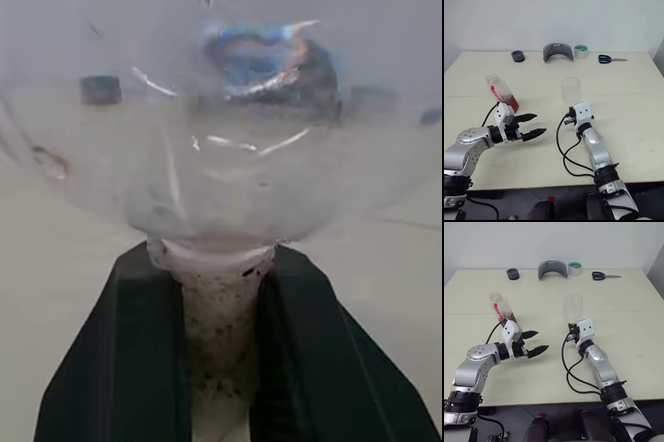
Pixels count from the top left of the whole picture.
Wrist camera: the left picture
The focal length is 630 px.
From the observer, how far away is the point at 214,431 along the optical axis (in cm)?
8.2

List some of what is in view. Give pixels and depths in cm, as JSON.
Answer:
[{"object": "thin stem", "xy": [219, 336], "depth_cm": 7.8}]

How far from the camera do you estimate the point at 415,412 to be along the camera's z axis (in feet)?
0.22

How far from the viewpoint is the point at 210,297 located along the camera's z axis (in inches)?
3.01

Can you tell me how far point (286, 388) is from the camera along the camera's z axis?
6.7 centimetres

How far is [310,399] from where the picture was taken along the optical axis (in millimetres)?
64

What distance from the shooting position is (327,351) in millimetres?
69

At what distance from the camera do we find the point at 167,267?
7.6 cm

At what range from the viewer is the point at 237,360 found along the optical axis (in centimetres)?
8.0
